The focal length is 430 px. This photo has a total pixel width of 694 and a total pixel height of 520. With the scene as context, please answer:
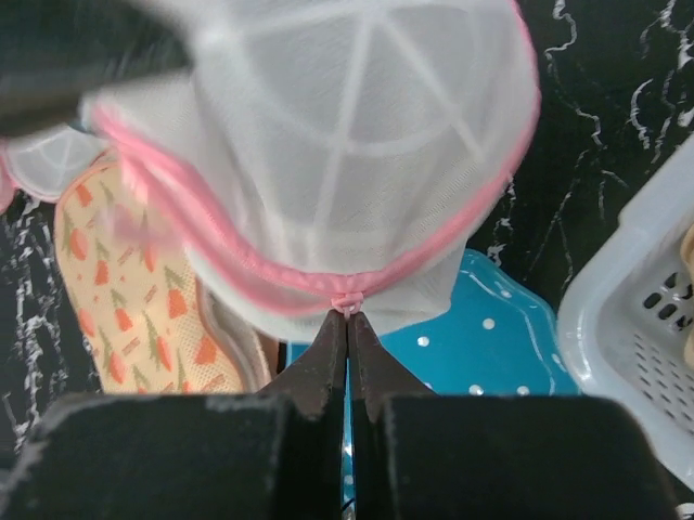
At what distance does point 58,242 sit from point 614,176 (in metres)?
0.461

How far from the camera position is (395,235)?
0.141 m

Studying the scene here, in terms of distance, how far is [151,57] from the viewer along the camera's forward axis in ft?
0.374

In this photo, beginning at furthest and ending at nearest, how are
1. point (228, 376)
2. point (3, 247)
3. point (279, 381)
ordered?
1. point (3, 247)
2. point (228, 376)
3. point (279, 381)

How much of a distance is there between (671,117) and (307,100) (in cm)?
23.5

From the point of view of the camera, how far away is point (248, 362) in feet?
1.062

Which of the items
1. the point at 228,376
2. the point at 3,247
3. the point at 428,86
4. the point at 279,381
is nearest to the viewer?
the point at 279,381

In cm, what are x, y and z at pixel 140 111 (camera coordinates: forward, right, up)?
(12.3, -6.2, 4.5)

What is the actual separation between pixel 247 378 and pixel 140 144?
8.89 inches

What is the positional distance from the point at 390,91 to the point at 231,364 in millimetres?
249

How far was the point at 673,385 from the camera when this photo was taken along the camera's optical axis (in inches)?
8.00

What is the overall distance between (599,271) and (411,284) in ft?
0.263

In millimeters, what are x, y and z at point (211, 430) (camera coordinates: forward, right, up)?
(32, -11, -13)

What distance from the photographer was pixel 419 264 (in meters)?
0.145

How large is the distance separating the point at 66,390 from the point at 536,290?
0.469m

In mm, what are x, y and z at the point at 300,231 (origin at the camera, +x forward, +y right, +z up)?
(140, -17, 11)

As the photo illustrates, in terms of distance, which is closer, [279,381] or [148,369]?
[279,381]

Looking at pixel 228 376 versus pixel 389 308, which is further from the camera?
pixel 228 376

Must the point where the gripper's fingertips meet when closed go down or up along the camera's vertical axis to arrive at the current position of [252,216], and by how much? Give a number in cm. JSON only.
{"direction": "up", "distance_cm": 3.5}

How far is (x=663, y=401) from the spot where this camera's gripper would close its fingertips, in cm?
14.4

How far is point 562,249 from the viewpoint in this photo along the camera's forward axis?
26.7cm

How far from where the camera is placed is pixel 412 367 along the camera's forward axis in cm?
29.6

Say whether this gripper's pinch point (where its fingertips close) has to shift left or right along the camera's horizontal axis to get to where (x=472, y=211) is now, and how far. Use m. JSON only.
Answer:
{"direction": "right", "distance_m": 0.042}

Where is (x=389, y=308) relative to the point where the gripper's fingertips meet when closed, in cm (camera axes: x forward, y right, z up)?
(0.6, 1.6, 0.3)

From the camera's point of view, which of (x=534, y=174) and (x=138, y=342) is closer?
(x=534, y=174)

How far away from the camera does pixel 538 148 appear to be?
10.69 inches

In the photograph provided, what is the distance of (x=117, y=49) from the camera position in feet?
0.368
